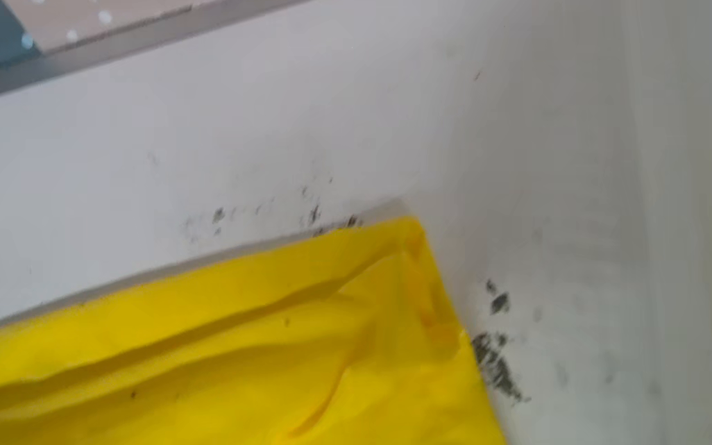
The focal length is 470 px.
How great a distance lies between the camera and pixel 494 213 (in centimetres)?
24.1

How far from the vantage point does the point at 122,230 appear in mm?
240

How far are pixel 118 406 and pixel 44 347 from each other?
6.2 cm

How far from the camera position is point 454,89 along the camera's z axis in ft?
0.866

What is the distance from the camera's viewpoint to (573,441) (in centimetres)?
20.7

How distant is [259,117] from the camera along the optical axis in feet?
0.859

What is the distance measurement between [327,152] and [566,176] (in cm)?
11.4

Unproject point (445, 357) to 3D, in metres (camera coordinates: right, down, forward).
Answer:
(0.034, 0.052, 0.199)

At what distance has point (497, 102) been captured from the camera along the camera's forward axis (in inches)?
10.26

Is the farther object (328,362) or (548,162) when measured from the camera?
(548,162)

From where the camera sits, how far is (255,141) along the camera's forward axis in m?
0.256

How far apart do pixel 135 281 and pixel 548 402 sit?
201 millimetres

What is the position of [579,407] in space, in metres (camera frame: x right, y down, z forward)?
(0.089, 0.072, 0.212)

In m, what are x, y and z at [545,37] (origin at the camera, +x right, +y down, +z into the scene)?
(0.093, -0.089, 0.273)

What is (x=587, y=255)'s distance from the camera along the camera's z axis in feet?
0.764

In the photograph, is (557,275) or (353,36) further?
(353,36)

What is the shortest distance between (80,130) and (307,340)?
0.187 metres

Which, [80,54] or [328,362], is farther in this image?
[80,54]

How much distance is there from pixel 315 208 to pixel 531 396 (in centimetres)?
12.4

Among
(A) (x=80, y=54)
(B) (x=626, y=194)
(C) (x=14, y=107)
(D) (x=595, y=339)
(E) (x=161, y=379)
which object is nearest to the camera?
(E) (x=161, y=379)

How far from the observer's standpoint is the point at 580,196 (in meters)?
0.243

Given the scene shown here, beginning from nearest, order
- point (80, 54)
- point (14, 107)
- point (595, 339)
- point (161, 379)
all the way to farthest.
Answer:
point (161, 379)
point (595, 339)
point (14, 107)
point (80, 54)

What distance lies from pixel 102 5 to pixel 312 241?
22.0 centimetres
